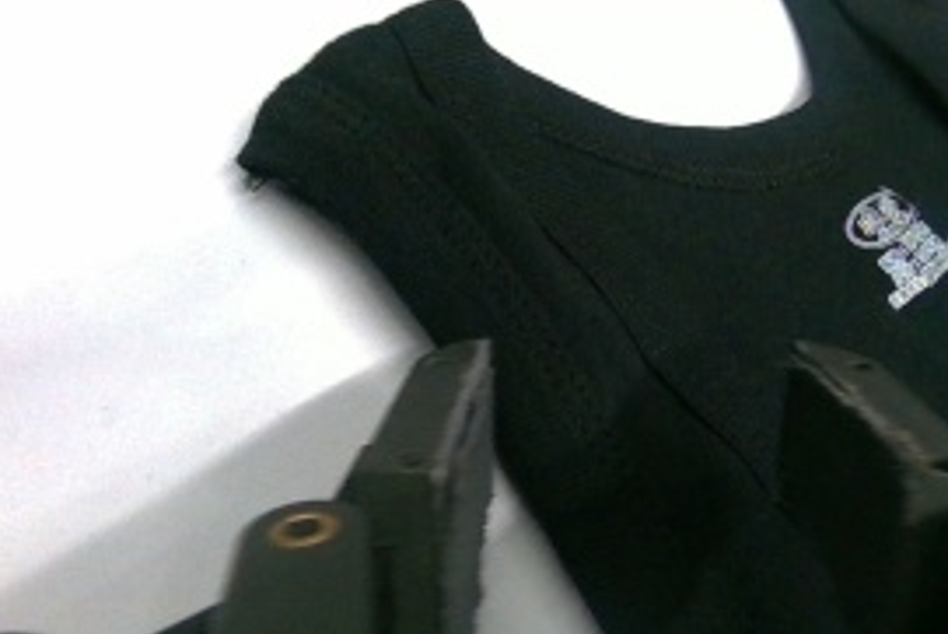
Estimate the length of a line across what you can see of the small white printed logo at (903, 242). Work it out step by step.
Physical size ≈ 2.3 cm
Edge pixels: (871, 197), (932, 282)
Size in pixels = √((932 - 871)² + (282 - 197)²) = 105 px
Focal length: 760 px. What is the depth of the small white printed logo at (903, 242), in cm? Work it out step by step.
Distance = focal length × physical size / size in pixels = 760 × 2.3 / 105 = 16.6 cm
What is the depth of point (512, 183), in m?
0.14
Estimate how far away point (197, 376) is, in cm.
10.5
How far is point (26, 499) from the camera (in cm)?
9.1
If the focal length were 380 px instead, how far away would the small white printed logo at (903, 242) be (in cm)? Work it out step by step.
Distance = focal length × physical size / size in pixels = 380 × 2.3 / 105 = 8.3 cm
